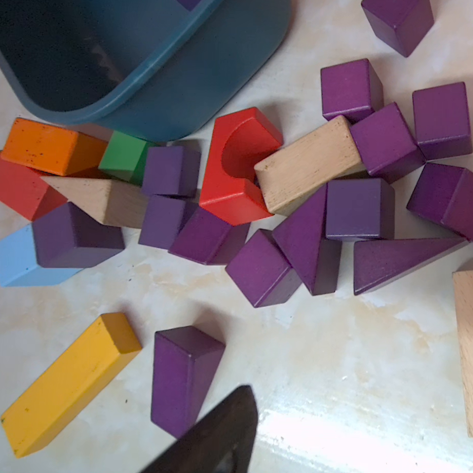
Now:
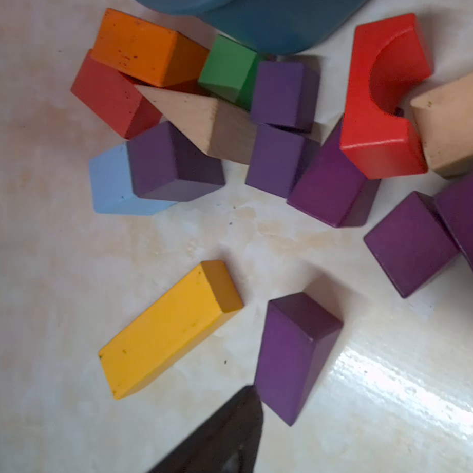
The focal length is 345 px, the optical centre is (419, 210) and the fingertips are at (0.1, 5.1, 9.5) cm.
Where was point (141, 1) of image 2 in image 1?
[42, 116]
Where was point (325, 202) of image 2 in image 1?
[198, 246]
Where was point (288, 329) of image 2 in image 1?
[171, 352]
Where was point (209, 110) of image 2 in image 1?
[104, 189]
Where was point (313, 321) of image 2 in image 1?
[195, 343]
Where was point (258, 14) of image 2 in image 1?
[145, 113]
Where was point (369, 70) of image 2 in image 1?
[222, 148]
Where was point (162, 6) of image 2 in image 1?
[60, 120]
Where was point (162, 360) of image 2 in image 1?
[64, 409]
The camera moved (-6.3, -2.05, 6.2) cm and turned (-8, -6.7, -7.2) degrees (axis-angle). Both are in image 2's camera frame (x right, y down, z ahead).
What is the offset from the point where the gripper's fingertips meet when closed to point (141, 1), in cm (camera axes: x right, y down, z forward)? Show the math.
In image 1: (42, 116)
Lens distortion: small, but non-square pixels can throw off triangulation
Estimated depth ≈ 13.3 cm
Right of the camera ≈ -10.8 cm
Down from the camera ≈ -7.5 cm
From the fingertips = (right, down, depth) - fingertips = (-10.8, -7.5, 13.3) - (0.1, 5.1, 9.5) = (-10.9, -12.6, 3.8) cm
Would the fingertips close on that exact spot? no
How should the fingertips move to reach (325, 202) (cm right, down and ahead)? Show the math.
In image 1: (198, 246)
Lens distortion: small
With the camera's turn undone = (198, 246) rotated by (8, 6.7, 7.2) degrees = (251, 173)
Shift in x = 251 - 325 = -74 px
Pixels from centre = 251 - 419 = -168 px
Depth = (focal length * move right - pixels from centre * move ahead) / shift = (345 * (-6.3) - (-168) * 6.2) / (-74) = (-2173.5 - (-1041.6)) / (-74) = -1131.9 / (-74) = 15.3 cm
Right of the camera = (x - centre x) * depth / focal length = (325 - 419) * 15.3 / 345 = -4.2 cm
Down from the camera = (y - centre y) * depth / focal length = (202 - 210) * 15.3 / 345 = -0.4 cm
From the fingertips = (right, down, depth) - fingertips = (-4.2, -0.4, 15.3) - (0.1, 5.1, 9.5) = (-4.3, -5.5, 5.8) cm
Would the fingertips close on that exact spot? no
